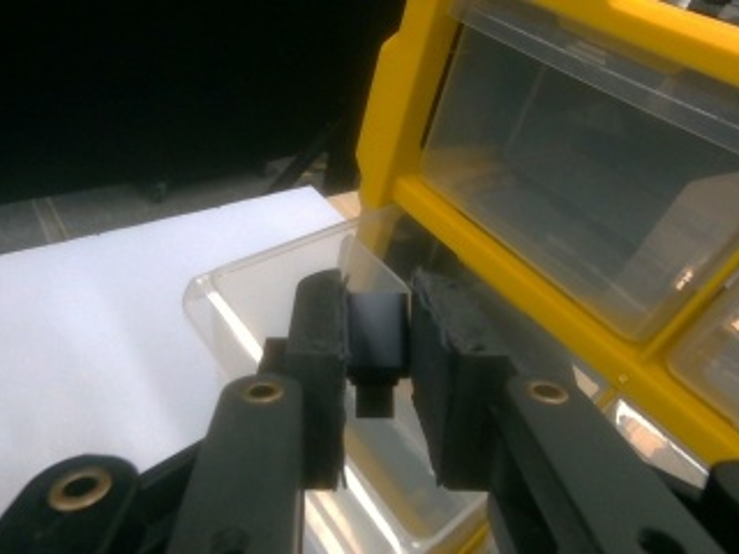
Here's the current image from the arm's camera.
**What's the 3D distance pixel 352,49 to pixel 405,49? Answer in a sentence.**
It comes to 1.486 metres.

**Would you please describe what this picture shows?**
A black two-fingered gripper holds a small dark object over an open clear plastic drawer of a yellow-framed storage unit, with a white surface to the left.

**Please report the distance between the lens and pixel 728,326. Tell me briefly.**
0.152 metres, roughly.

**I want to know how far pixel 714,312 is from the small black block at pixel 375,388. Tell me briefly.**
Roughly 0.113 metres.

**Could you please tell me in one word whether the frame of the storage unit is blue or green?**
Yellow

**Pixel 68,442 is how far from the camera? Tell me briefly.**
Maybe 0.313 metres.

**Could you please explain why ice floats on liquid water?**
Ice floats because it is less dense than liquid water.

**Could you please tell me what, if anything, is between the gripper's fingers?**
The gripper is holding a small, dark block between its fingers.

